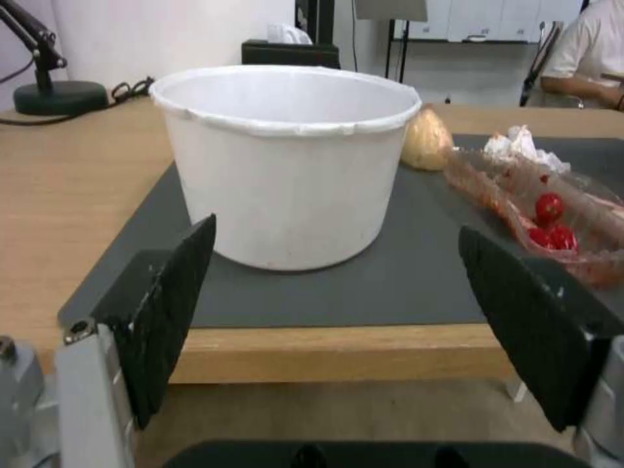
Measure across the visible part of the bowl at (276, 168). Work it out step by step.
Physical size: about 17.0 cm
Opposite edges: (177, 168), (396, 168)
Size in the image = 396 - 177 = 219 px
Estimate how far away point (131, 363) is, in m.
0.076
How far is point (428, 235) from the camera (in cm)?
29.9
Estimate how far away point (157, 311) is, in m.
0.087
